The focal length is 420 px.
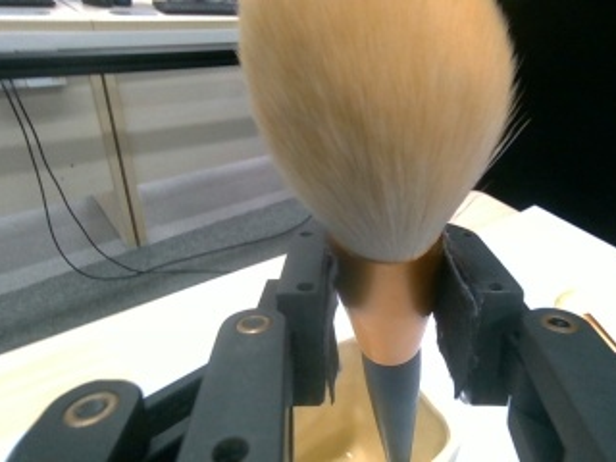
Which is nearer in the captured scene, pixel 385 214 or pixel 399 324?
pixel 385 214

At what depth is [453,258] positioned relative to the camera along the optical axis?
85mm

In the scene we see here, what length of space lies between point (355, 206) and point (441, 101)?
23mm

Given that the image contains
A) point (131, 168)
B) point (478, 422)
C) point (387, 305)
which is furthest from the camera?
point (131, 168)

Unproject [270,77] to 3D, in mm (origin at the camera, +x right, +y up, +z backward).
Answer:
(-6, 24, -66)

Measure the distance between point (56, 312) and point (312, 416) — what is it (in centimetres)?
122.6

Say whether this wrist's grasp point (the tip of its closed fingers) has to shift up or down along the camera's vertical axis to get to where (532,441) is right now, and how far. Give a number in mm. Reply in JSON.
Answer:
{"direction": "down", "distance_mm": 26}

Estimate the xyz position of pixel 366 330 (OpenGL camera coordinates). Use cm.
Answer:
(1.4, -2.3, -9.7)

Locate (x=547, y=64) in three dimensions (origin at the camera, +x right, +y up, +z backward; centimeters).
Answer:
(58.3, 40.6, -96.4)

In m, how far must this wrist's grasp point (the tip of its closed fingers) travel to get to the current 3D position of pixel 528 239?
0.47

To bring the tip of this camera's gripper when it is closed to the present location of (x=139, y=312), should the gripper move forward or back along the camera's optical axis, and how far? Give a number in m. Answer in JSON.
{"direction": "forward", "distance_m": 0.290}

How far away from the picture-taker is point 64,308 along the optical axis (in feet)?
4.11

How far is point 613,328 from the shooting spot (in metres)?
0.38

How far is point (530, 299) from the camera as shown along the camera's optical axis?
1.356 feet

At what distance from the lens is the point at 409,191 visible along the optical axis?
0.07 meters

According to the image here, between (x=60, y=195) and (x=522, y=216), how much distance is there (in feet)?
4.03

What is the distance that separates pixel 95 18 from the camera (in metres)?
1.10

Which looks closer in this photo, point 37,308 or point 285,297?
point 285,297

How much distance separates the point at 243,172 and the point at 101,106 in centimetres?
57.7

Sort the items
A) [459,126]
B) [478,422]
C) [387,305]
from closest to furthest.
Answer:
1. [459,126]
2. [387,305]
3. [478,422]

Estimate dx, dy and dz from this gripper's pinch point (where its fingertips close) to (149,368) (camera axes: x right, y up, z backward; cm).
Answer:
(-14.6, -10.3, -23.3)

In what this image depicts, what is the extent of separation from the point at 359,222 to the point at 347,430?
0.23 meters

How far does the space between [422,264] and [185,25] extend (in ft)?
4.23

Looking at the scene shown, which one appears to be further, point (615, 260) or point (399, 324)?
point (615, 260)

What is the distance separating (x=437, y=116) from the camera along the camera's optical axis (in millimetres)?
62

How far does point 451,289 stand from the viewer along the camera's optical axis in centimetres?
8.4

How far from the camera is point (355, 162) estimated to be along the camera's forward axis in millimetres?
67
